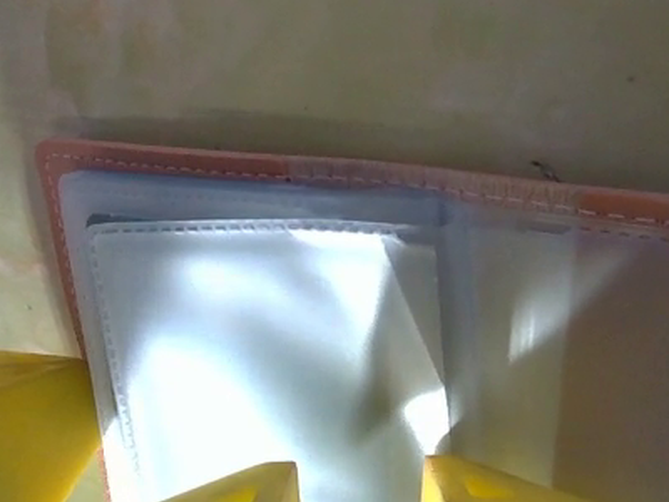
[request] From this vantage point, how far off is the point at [549, 417]? Report lengths in meters. Round it.
[reply] 0.09 m
[request] From this vantage point, how far off is the point at [464, 497]? Report lengths in meters. Round it.
[reply] 0.08 m
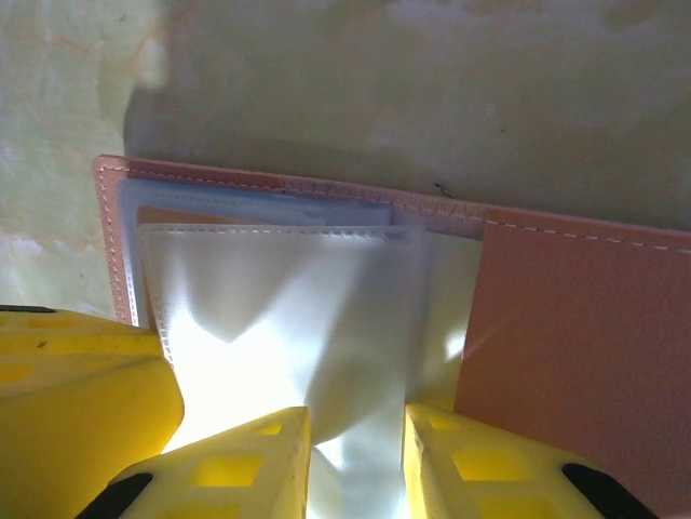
[request] From this vantage point, how far off is the point at [547, 57]? Report lengths in meters. Round it.
[reply] 0.07 m
[request] From this vantage point, how far off is the point at [246, 440]? Report lengths in meters. Round it.
[reply] 0.07 m
